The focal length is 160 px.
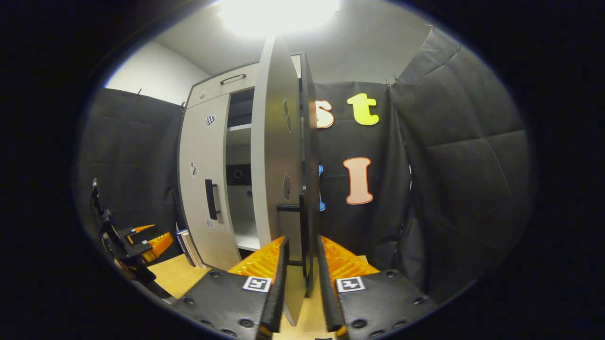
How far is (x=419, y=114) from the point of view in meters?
0.549

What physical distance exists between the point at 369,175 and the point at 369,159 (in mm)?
101

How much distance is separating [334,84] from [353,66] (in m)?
0.399

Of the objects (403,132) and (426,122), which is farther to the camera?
(403,132)

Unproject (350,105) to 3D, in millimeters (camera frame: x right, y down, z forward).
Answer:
(279, -459, 789)

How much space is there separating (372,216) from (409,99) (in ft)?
2.619

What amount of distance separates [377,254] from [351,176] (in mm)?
604

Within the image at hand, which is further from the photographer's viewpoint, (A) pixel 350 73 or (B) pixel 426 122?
(A) pixel 350 73

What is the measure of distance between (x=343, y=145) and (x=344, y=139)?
0.041m

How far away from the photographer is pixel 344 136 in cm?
79.7

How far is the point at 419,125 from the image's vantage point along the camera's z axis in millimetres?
575

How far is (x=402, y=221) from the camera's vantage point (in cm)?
71.9

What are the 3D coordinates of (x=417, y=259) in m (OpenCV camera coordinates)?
(0.621, 0.530, 0.522)

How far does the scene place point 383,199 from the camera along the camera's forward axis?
2.489 feet

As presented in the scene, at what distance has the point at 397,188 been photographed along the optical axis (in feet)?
2.349

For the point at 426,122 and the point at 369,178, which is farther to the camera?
the point at 369,178

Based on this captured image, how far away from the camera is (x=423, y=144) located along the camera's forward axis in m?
0.568

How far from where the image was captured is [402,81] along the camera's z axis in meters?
0.626

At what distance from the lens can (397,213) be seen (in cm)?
72.6

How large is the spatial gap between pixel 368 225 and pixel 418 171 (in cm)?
44.4

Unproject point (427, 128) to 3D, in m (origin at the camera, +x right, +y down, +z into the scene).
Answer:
(0.593, -0.244, 0.515)
